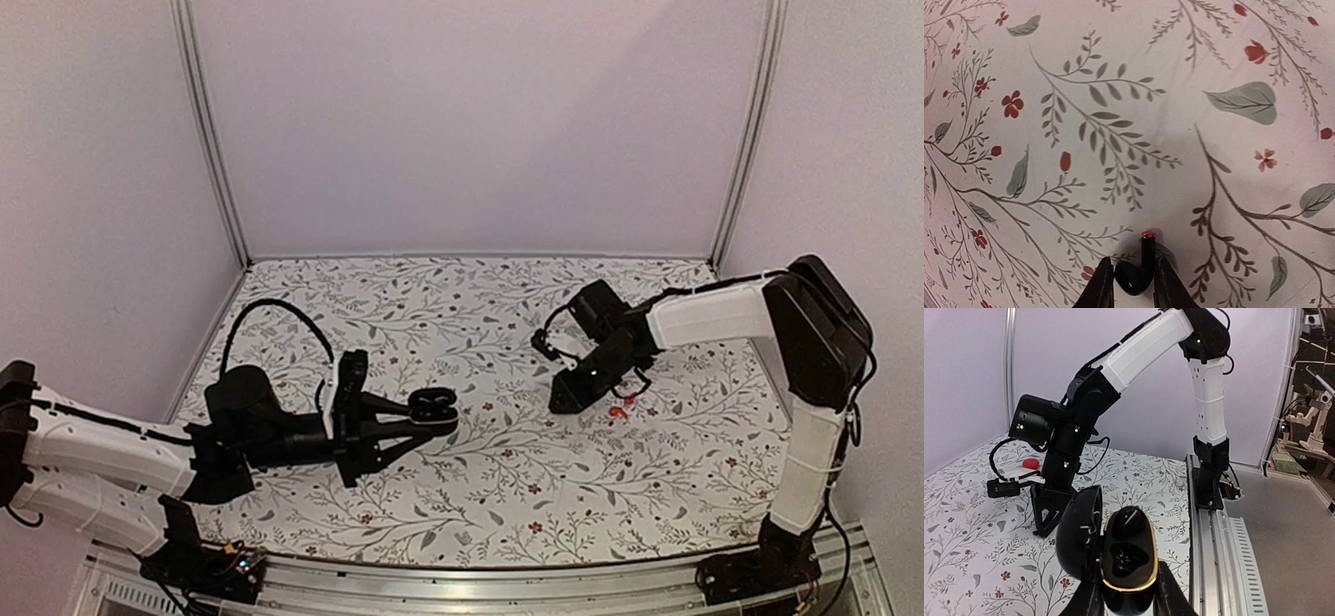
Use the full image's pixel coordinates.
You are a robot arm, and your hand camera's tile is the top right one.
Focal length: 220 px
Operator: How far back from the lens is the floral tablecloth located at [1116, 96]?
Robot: 0.097 m
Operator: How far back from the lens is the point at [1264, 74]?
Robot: 0.082 m
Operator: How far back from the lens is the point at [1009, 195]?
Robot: 0.112 m
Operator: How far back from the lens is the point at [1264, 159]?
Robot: 0.084 m
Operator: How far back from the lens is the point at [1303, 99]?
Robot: 0.078 m
